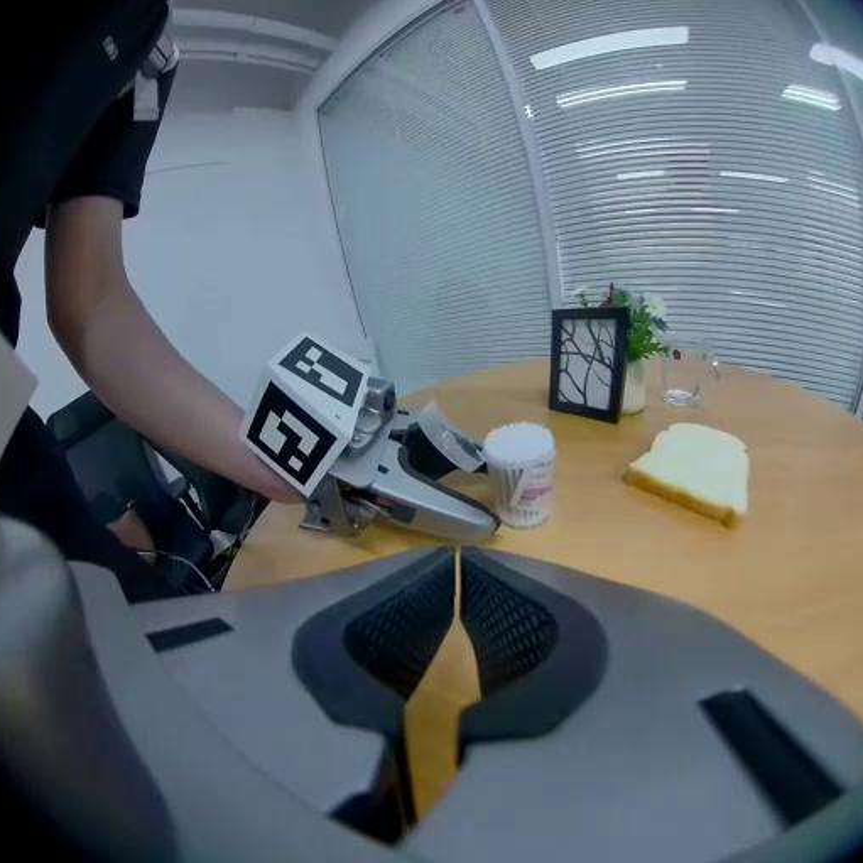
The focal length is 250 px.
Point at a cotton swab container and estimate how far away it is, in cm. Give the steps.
Pixel: (519, 453)
Opposite edges: (490, 475), (551, 475)
Size in pixels = 551 − 490 = 61 px
Real size ≈ 4.6 cm
Distance from the camera = focal length × real size / size in pixels = 250 × 4.6 / 61 = 18.9 cm
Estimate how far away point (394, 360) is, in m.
1.321
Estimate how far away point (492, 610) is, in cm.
7.7
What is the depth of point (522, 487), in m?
0.187
